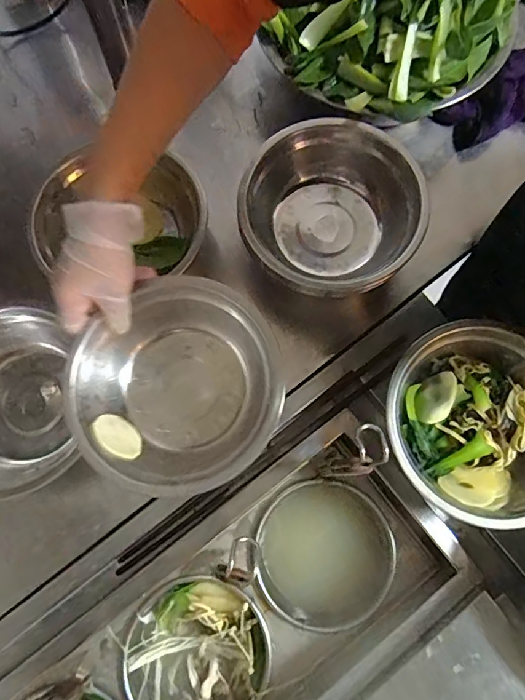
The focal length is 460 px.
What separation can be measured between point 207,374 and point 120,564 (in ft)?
0.732

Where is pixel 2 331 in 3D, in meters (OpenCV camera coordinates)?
(-0.280, -0.020, 0.494)

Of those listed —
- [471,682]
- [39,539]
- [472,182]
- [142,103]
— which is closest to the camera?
[142,103]

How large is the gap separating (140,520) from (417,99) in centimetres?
53.8

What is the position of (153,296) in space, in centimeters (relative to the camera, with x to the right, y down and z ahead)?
(-10.3, -5.1, 43.6)

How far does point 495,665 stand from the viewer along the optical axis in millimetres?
421

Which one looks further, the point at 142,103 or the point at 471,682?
the point at 471,682

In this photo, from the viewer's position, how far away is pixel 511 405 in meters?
0.461

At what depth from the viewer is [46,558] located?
1.526ft

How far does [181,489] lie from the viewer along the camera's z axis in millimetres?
396

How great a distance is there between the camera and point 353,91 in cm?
50.3

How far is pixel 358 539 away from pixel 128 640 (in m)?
0.272

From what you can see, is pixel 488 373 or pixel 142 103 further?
pixel 488 373

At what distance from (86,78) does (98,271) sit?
0.383 m

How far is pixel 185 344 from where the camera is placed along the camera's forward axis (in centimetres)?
47.4

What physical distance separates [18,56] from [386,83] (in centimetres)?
49.2

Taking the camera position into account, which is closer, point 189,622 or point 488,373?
point 488,373

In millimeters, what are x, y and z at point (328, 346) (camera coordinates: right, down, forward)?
(77, -5, 532)

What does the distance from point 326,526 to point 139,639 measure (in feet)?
0.786

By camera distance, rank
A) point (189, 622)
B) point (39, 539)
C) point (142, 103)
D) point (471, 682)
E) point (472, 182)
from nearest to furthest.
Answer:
point (142, 103)
point (471, 682)
point (39, 539)
point (189, 622)
point (472, 182)

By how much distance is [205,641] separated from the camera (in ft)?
1.730

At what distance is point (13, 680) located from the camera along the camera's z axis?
44.7cm

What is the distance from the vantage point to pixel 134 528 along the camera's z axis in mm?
473
